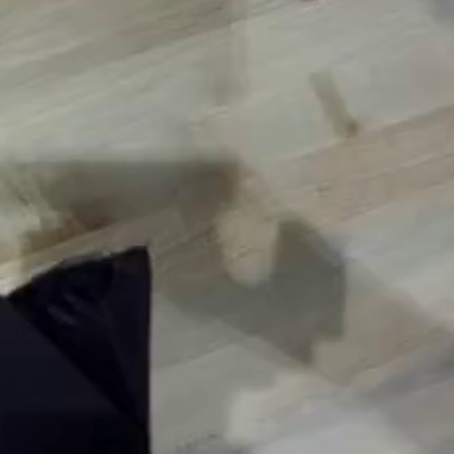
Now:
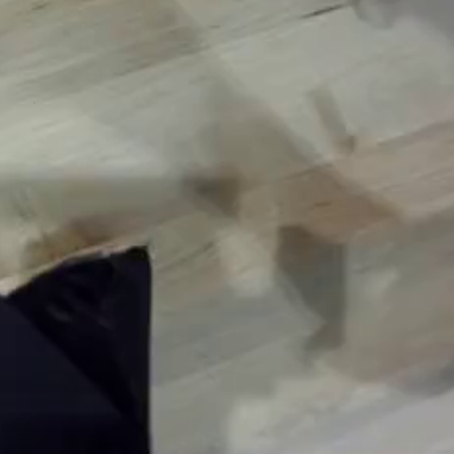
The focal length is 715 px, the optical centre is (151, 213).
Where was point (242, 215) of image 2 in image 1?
[242, 200]
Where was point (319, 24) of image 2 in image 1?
[321, 7]
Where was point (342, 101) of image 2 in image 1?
[345, 85]
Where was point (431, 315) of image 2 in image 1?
[432, 301]
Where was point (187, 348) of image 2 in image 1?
[187, 334]
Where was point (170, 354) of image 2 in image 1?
[169, 340]
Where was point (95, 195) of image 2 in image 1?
[94, 180]
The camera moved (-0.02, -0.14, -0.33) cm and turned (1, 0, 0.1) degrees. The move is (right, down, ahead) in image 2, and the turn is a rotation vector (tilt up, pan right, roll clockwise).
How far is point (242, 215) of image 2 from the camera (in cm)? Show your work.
In image 1: (242, 200)
Lens distortion: small
Without the rotation = (242, 200) rotated by (-1, 0, -0.1) degrees = (242, 212)
Shift in y = 212 - 215 = -3 px, too small to triangulate
Depth ≈ 43.9 cm
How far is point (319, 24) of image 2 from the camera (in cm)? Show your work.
In image 1: (321, 7)
Lens distortion: small
Without the rotation = (321, 7) rotated by (-1, 0, -0.1) degrees = (320, 20)
Shift in y = 20 - 24 = -4 px, too small to triangulate
Depth ≈ 45.3 cm
